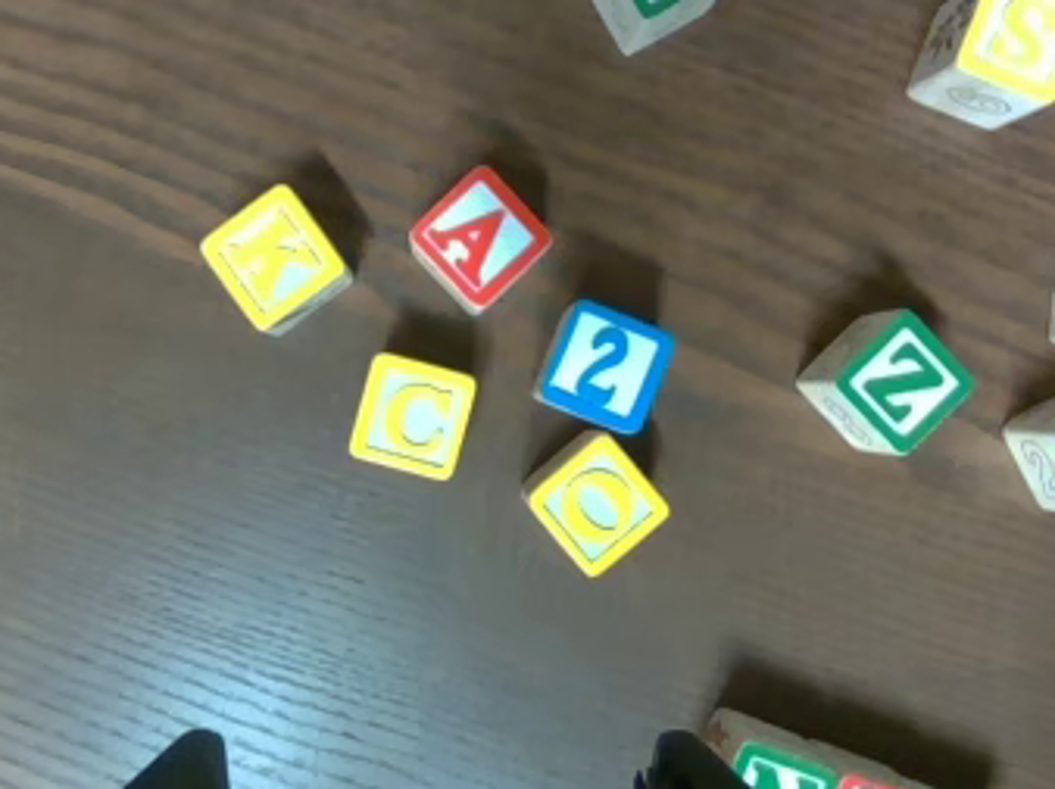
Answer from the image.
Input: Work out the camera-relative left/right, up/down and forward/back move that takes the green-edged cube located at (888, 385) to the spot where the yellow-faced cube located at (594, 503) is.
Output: left 3.2 inches / down 1.3 inches / forward 0.1 inches
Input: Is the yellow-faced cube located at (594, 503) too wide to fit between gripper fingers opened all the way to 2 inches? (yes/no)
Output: no
